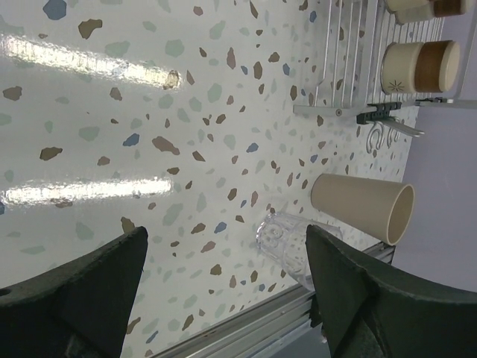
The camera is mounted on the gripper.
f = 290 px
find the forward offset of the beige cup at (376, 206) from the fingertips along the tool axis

5.7 inches

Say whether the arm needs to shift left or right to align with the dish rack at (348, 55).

right

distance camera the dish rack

17.5 inches

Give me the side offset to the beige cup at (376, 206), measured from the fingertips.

right 7.3 inches

